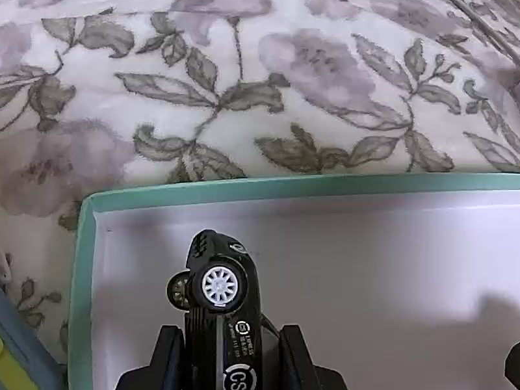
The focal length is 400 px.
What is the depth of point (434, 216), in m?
0.190
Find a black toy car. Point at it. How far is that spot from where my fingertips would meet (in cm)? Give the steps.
Where the fingertips would meet: pixel (225, 339), depth ≈ 13.1 cm
Black toy car: pixel (229, 385), depth ≈ 9.9 cm
Ahead = object depth − fingertip depth = 9.9 − 13.1 = -3.2 cm
Right of the fingertips ≈ 0.1 cm
Down from the fingertips ≈ 0.4 cm
Total distance = √(ahead² + right² + down²) = √((-3.2)² + 0.1² + 0.4²) = 3.2 cm
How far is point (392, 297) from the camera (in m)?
0.172
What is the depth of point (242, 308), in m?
0.104
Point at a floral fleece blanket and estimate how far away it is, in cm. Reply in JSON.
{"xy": [84, 69], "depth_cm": 21.3}
